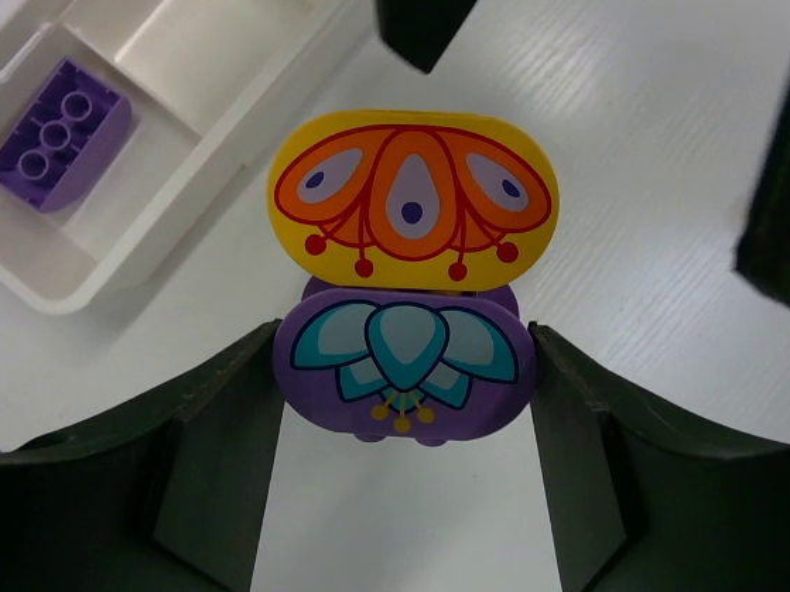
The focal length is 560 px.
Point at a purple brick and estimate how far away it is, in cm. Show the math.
Pixel: (57, 153)
Endpoints: (22, 202), (105, 83)
Span in pixels = √((105 - 22)² + (202 - 83)²) = 145 px
True span ≈ 6.3 cm
Distance from the camera = focal length · true span / span in pixels = 560 · 6.3 / 145 = 24.3 cm
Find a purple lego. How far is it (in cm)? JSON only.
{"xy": [403, 370], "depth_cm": 13.0}
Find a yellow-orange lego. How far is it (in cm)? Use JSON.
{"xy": [413, 198], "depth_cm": 11.9}
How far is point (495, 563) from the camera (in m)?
0.277
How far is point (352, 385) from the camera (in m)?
0.131
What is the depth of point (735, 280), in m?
0.291
